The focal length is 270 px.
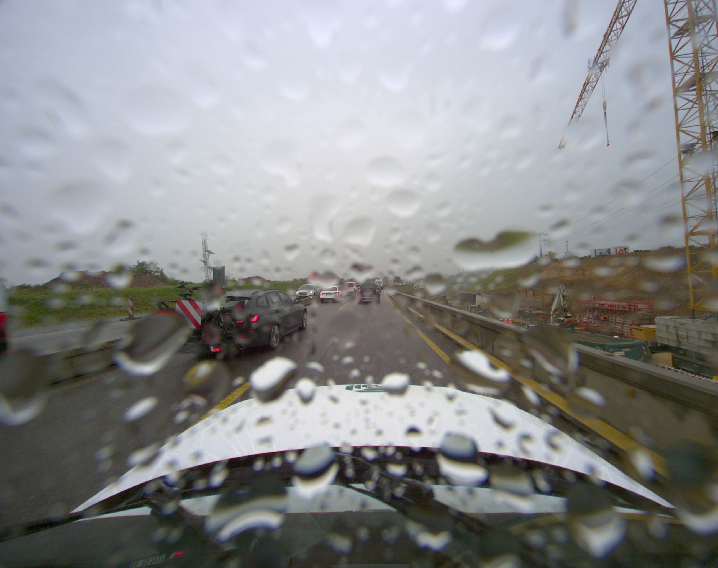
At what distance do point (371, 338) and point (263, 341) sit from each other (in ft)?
9.96

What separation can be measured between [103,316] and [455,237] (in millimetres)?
13181

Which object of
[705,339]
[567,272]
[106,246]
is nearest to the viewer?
[106,246]

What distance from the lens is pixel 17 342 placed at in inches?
182

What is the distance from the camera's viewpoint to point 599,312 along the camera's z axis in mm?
41219

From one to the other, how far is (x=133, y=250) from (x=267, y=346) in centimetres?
268

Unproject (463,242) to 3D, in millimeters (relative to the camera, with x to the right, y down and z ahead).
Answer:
(5008, -1983, 13497)

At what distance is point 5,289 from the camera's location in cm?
461

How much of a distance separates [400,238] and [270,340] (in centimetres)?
1031

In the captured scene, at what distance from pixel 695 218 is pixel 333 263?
25.4 m

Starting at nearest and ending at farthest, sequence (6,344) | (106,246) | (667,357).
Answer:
(106,246) < (6,344) < (667,357)

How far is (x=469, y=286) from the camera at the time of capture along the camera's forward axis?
1321 cm

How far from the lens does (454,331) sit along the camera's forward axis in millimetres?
6590

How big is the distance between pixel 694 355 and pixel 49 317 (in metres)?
32.5

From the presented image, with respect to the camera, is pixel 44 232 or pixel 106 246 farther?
pixel 44 232

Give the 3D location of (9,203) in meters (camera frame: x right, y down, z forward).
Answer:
(-6.23, -1.36, 4.72)

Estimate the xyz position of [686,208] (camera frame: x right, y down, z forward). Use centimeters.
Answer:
(2251, -507, 1872)

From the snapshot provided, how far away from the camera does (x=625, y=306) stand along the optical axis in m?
36.7

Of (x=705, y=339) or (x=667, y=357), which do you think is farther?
(x=667, y=357)

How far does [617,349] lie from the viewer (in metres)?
16.7

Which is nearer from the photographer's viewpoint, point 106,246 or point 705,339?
point 106,246

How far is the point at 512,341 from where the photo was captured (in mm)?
3906

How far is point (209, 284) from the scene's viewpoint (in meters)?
4.71
